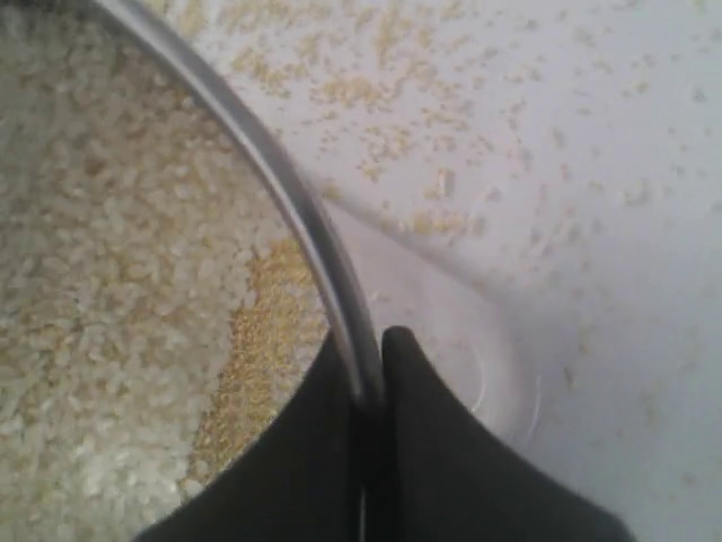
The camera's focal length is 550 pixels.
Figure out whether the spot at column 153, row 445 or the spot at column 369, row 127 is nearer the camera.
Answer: spot at column 153, row 445
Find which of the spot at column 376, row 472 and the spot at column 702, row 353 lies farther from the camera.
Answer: spot at column 702, row 353
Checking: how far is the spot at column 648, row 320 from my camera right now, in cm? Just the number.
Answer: 18.2
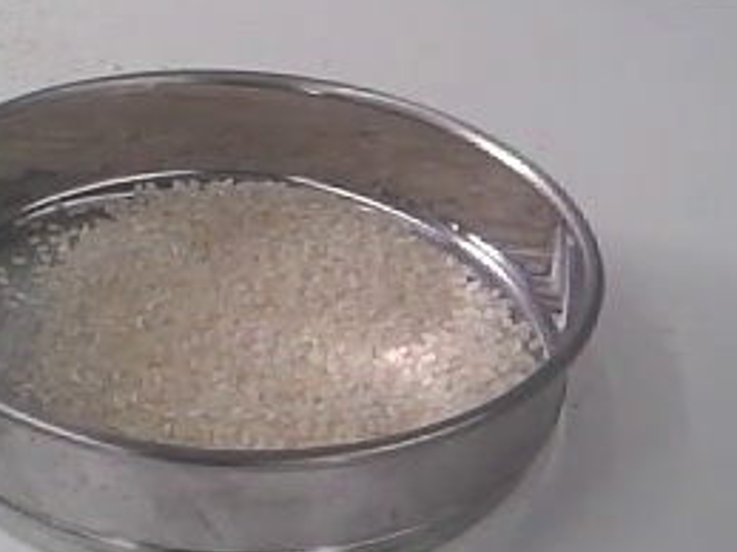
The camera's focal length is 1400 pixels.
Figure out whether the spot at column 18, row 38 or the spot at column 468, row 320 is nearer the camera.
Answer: spot at column 468, row 320
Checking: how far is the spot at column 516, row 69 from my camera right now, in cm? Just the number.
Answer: 63.0
